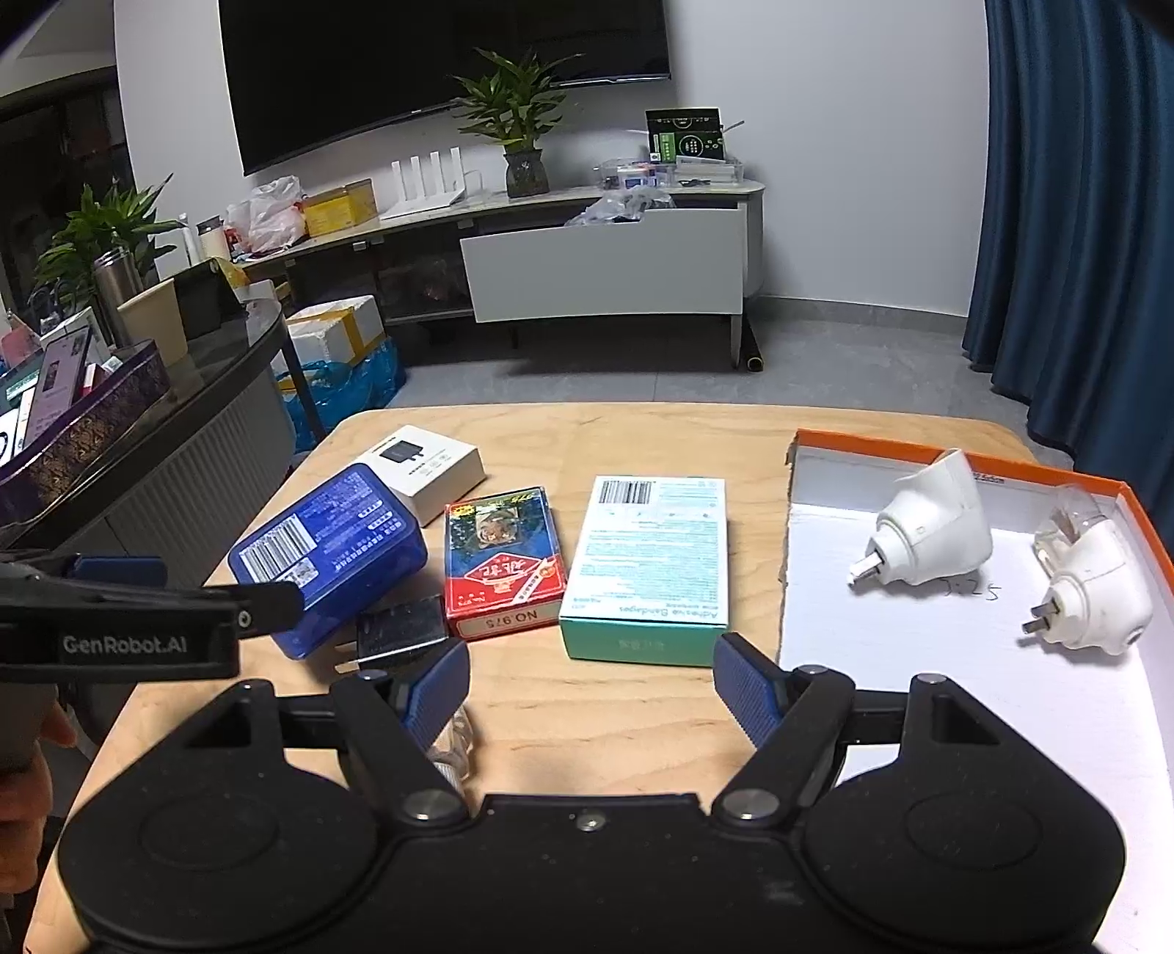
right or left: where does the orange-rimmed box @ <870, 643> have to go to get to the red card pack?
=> left
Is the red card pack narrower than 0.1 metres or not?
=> yes
